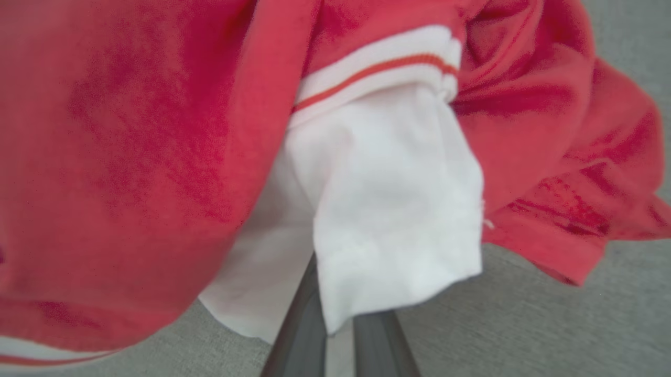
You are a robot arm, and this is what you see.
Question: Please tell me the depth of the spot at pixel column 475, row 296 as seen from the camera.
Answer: 107mm

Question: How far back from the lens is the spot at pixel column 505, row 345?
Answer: 103mm

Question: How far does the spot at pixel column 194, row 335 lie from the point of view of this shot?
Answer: 122mm

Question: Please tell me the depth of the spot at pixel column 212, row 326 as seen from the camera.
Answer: 121mm

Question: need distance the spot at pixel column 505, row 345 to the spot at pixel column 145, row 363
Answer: 167mm

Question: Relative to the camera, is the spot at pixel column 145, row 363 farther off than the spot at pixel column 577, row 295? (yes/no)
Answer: Yes

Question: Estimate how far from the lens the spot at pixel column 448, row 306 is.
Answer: 108mm

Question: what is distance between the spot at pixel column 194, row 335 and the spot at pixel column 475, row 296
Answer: 130mm

